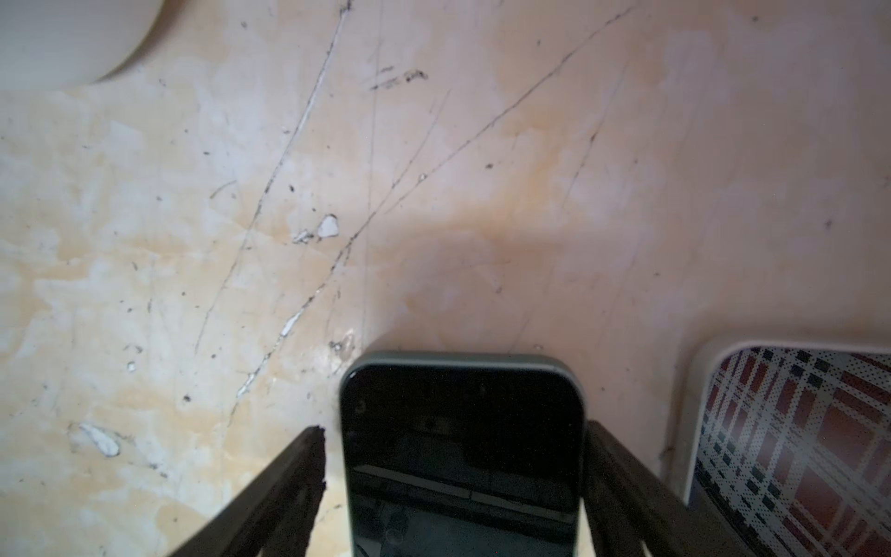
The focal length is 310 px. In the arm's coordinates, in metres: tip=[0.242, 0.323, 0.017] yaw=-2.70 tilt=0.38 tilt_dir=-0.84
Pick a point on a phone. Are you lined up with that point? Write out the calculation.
Phone: pixel (463, 482)
Spot straight below the gripper: (450, 452)
Gap right in the picture ≈ 0.005 m
Gap up in the picture ≈ -0.008 m
Picture right, in the arm's axes = (cos(yaw), sin(yaw)) = (cos(-2.70), sin(-2.70)) = (-0.904, -0.427)
Picture up, in the arm's axes = (-sin(yaw), cos(yaw)) = (0.427, -0.904)
Move = gap right × picture right + gap up × picture up = 0.005 × (-0.904, -0.427) + (-0.008) × (0.427, -0.904) = (-0.008, 0.005) m
New position = tip + move = (0.242, 0.323) + (-0.008, 0.005) = (0.234, 0.328) m
Length of the move = √((-0.008)² + 0.005²) = 0.009 m
Lined up (within 0.02 m)? 0.009 < 0.02, so yes
